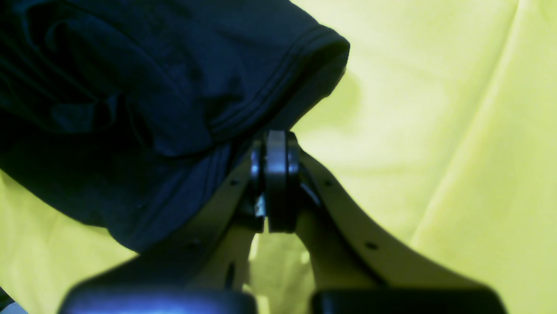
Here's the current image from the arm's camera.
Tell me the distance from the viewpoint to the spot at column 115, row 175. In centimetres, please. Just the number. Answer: 16.7
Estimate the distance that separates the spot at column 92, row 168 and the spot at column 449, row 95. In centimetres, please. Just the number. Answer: 27.2
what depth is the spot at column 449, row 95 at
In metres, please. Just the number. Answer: 0.188
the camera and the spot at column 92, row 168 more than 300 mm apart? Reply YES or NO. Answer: NO
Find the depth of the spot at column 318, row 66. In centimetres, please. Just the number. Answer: 15.9
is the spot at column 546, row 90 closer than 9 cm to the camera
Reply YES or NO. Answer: NO
